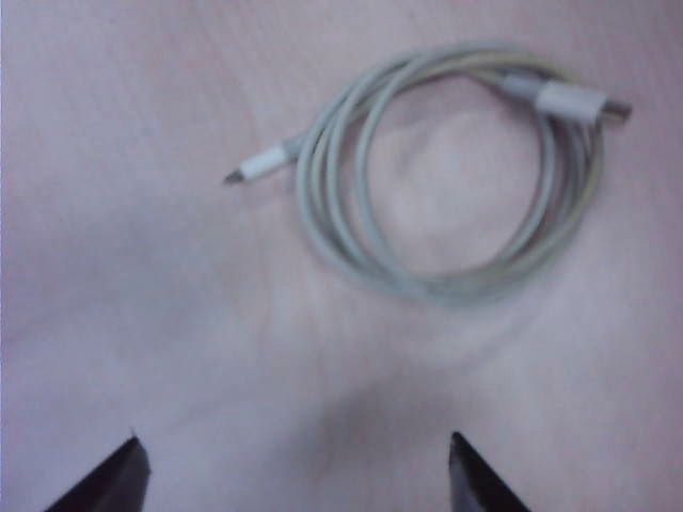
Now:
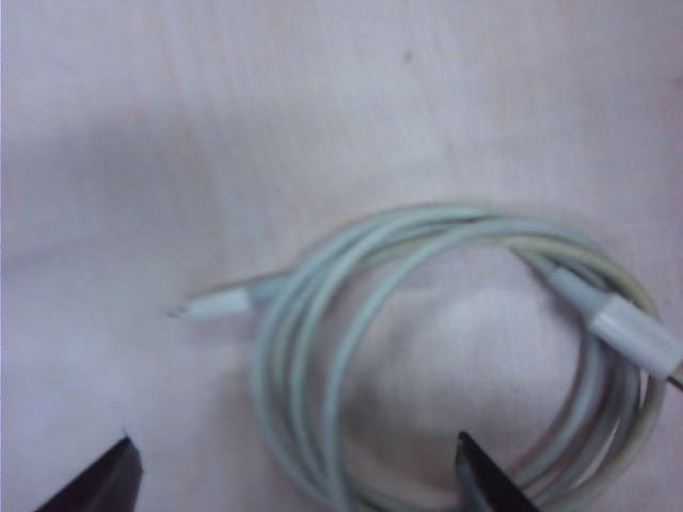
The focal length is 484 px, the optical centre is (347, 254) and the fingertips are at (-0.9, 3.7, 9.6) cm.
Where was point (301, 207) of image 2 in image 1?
[308, 83]
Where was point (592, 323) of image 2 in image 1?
[537, 105]
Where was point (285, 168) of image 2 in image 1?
[291, 57]
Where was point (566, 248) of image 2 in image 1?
[507, 56]
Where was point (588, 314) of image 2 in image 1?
[532, 99]
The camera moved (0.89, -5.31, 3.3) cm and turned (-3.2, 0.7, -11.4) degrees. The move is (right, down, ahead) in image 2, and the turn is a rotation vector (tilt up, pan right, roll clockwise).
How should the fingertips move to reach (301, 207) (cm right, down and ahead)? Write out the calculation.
Match in image 1: (308, 83)
Lens distortion: small
Corrected for the turn = (308, 83) rotated by (3.2, -0.7, 11.4) degrees = (339, 47)
Parallax in y = 47 - 207 = -160 px
Pixels from centre = 47 - 254 = -207 px
Depth = (focal length · move down - pixels from centre · move ahead) / parallax = (484 · (-5.31) - (-207) · 3.3) / (-160) = (-2570.04 - (-683.1)) / (-160) = -1886.94 / (-160) = 11.8 cm
Right of the camera = (x - centre x) · depth / focal length = (301 - 347) · 11.8 / 484 = -1.1 cm
Down from the camera = (y - centre y) · depth / focal length = (207 - 254) · 11.8 / 484 = -1.1 cm
From the fingertips = (right, down, depth) - fingertips = (-1.1, -1.1, 11.8) - (-0.9, 3.7, 9.6) = (-0.2, -4.8, 2.2) cm
Between the fingers? no
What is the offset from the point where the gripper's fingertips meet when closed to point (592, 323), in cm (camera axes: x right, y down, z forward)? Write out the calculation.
Match in image 1: (537, 105)
Lens distortion: small
Corrected for the turn = (537, 105) rotated by (3.2, -0.7, 11.4) degrees = (562, 117)
Parallax in y = 117 - 323 = -206 px
Pixels from centre = 117 - 254 = -137 px
Depth = (focal length · move down - pixels from centre · move ahead) / parallax = (484 · (-5.31) - (-137) · 3.3) / (-206) = (-2570.04 - (-452.1)) / (-206) = -2117.94 / (-206) = 10.3 cm
Right of the camera = (x - centre x) · depth / focal length = (592 - 347) · 10.3 / 484 = 5.2 cm
Down from the camera = (y - centre y) · depth / focal length = (323 - 254) · 10.3 / 484 = 1.5 cm
From the fingertips = (right, down, depth) - fingertips = (5.2, 1.5, 10.3) - (-0.9, 3.7, 9.6) = (6.1, -2.2, 0.7) cm
Between the fingers? no
